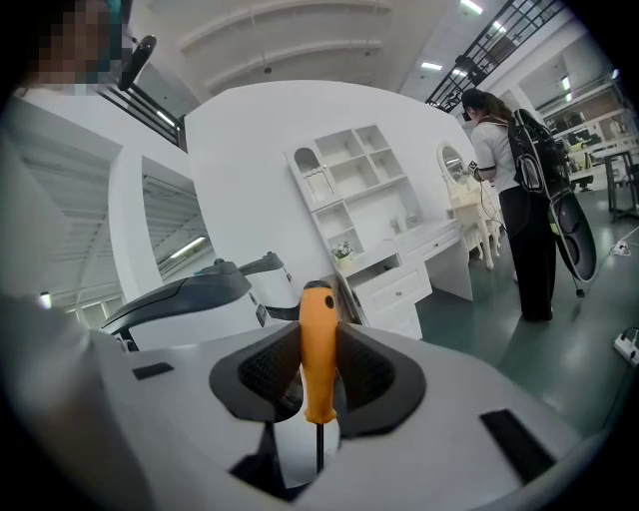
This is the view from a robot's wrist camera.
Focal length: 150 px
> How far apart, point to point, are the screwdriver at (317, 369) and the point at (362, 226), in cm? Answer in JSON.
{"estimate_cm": 152.4}
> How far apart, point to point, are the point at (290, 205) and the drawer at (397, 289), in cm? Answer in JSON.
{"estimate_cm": 125.1}
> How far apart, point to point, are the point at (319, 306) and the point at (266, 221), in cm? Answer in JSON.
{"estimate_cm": 153.9}
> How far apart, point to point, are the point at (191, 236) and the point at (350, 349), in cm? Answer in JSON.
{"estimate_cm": 404.9}
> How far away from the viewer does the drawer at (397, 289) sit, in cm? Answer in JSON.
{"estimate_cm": 68.1}
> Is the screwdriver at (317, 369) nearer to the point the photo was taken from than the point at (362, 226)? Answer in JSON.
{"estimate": true}
